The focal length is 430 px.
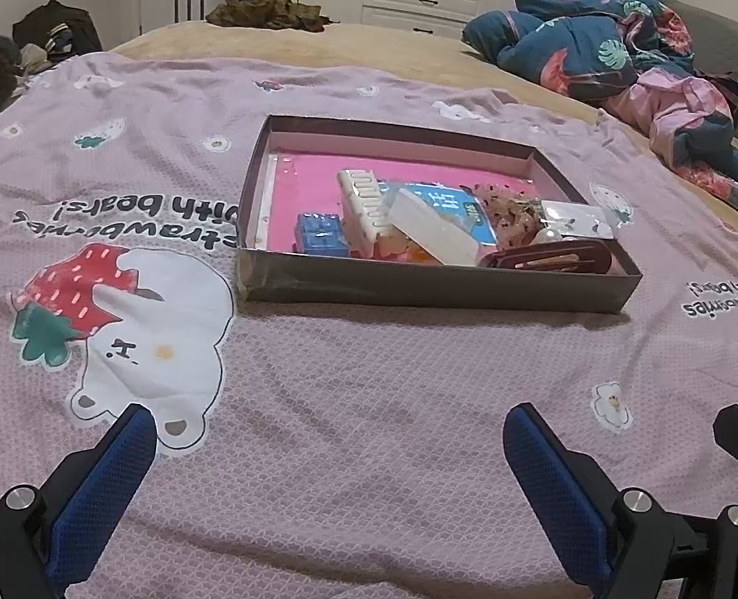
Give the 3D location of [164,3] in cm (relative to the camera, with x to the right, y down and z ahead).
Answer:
(-149.4, -226.0, 239.5)

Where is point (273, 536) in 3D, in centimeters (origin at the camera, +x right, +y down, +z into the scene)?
(-3.6, 9.5, 14.9)

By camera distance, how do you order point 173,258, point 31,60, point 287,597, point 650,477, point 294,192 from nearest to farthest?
point 287,597 → point 650,477 → point 173,258 → point 294,192 → point 31,60

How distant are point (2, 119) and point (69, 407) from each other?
52.5 centimetres

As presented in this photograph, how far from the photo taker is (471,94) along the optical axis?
62.2cm

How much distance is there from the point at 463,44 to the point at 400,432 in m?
1.727

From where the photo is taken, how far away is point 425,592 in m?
0.141

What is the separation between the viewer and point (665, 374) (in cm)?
25.5

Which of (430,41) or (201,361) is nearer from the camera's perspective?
(201,361)

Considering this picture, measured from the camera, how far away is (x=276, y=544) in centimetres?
14.6

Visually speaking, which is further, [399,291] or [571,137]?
[571,137]

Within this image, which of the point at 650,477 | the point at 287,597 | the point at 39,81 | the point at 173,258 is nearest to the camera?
the point at 287,597

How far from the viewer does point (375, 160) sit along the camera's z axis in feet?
1.396

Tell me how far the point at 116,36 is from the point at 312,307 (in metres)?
3.436

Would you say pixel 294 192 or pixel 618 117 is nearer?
pixel 294 192

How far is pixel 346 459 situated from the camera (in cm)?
18.4

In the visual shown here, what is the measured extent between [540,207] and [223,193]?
0.890 ft

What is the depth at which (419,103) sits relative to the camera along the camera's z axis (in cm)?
58.5

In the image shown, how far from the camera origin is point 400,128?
1.375 feet

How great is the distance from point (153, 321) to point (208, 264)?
0.065m

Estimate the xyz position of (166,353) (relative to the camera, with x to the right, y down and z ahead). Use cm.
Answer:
(-10.6, 2.9, 20.5)

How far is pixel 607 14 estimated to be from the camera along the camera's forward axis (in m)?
0.939

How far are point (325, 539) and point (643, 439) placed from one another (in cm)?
19.5
